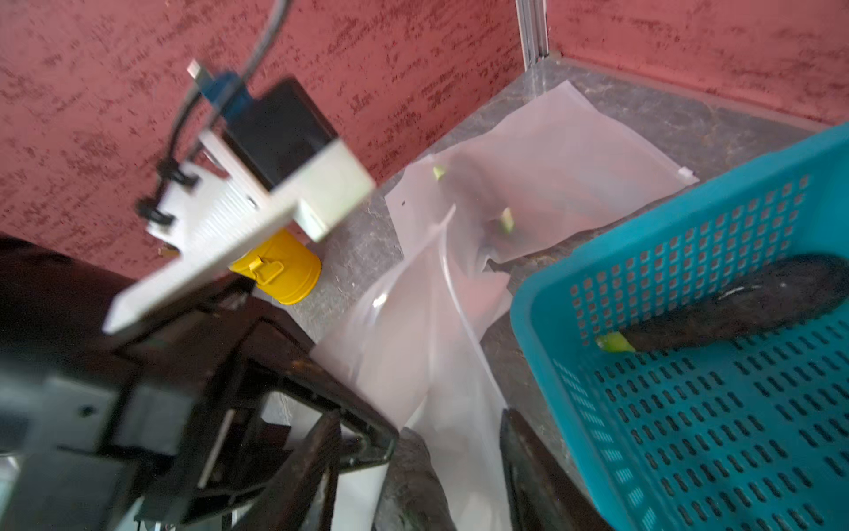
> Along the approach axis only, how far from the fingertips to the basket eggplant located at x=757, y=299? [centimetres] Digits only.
11.9
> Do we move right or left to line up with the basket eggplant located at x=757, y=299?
right
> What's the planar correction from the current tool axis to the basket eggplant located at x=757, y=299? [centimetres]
right by 24.2 and down by 3.2
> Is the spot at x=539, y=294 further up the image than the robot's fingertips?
yes
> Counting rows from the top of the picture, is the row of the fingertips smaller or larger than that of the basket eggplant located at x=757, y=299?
larger
